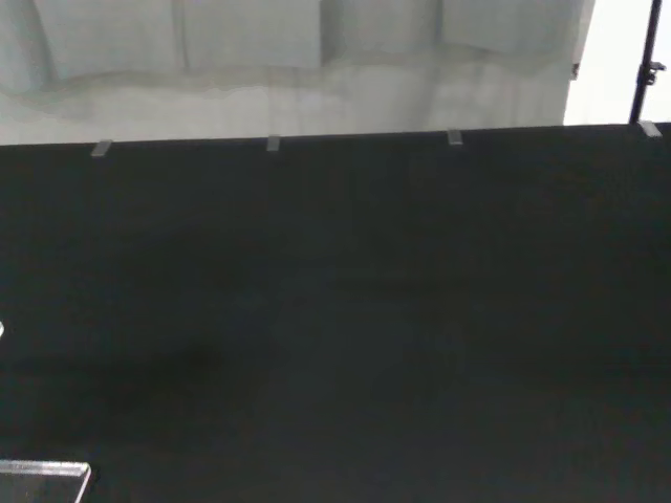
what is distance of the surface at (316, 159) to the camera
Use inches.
36.6 inches
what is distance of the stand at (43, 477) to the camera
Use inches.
21.3 inches
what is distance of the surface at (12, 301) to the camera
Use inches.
28.3 inches
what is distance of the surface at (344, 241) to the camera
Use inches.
30.6 inches
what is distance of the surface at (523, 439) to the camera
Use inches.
21.7 inches
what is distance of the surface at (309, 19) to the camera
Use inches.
44.3 inches
